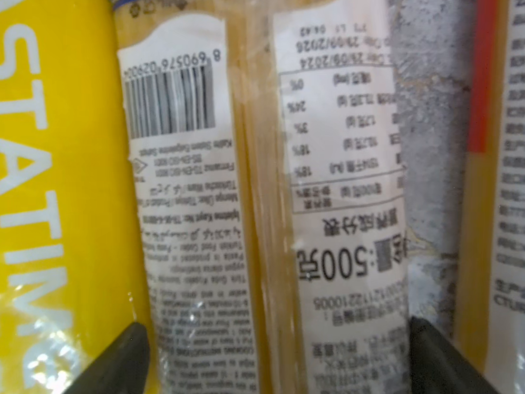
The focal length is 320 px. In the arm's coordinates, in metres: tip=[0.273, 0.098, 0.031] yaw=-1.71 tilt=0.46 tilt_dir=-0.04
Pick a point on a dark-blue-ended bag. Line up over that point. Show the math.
Dark-blue-ended bag: at (257, 114)
Going straight down, the gripper lands at: (278, 341)
Gap right in the picture: about -0.006 m
Gap up in the picture: about 0.062 m
Picture right, in the arm's axes = (cos(yaw), sin(yaw)) = (cos(-1.71), sin(-1.71)) = (-0.139, -0.990)
Picture up, in the arm's axes = (-sin(yaw), cos(yaw)) = (0.990, -0.139)
Move = gap right * picture right + gap up * picture up = -0.006 * (-0.139, -0.990) + 0.062 * (0.990, -0.139) = (0.062, -0.003) m
Goal = tip + move = (0.273, 0.098) + (0.062, -0.003) = (0.335, 0.095) m
Distance to move = sqrt(0.062^2 + (-0.003)^2) = 0.062 m
Lined up to begin with (within 0.02 m)? 0.062 >= 0.02, so no
